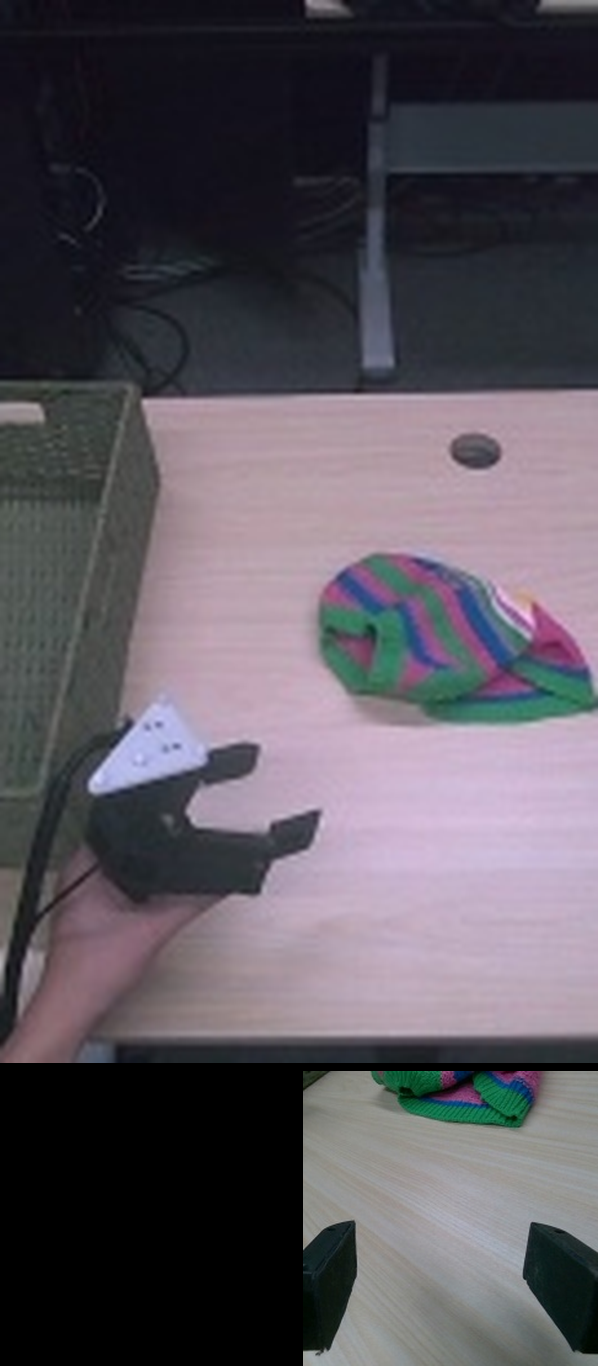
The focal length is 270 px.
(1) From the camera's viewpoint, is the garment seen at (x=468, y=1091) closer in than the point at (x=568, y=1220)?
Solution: No.
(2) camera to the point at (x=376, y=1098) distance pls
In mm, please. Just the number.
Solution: 301
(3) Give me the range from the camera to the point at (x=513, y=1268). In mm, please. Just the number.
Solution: 136
